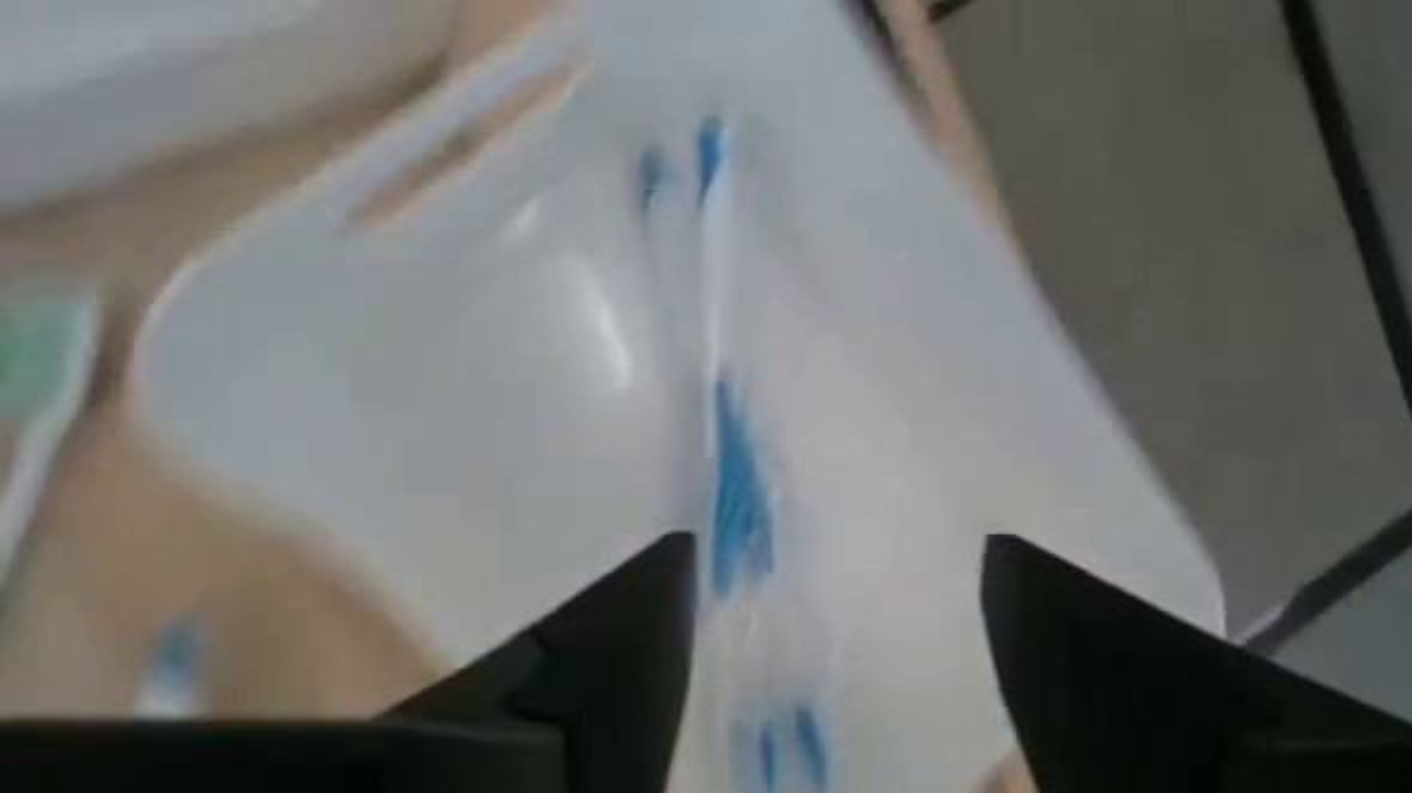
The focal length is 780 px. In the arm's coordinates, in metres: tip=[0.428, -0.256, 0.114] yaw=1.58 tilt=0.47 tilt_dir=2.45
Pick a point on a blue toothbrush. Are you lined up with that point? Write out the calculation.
Blue toothbrush: pixel (727, 487)
Going straight down, the gripper lands at: (679, 498)
Error right in the image ≈ 0.013 m
Error up in the image ≈ 0.003 m
Image right, in the arm's axes = (cos(yaw), sin(yaw)) = (cos(1.58), sin(1.58)) = (-0.009, 1.000)
Image up, in the arm's axes = (-sin(yaw), cos(yaw)) = (-1.000, -0.009)
Move = error right · image right + error up · image up = 0.013 · (-0.009, 1.000) + 0.003 · (-1.000, -0.009) = (-0.003, 0.013) m
New position = tip + move = (0.428, -0.256) + (-0.003, 0.013) = (0.425, -0.243) m
Length of the move = √((-0.003)² + 0.013²) = 0.013 m
Lined up (within 0.02 m)? 0.013 < 0.02, so yes
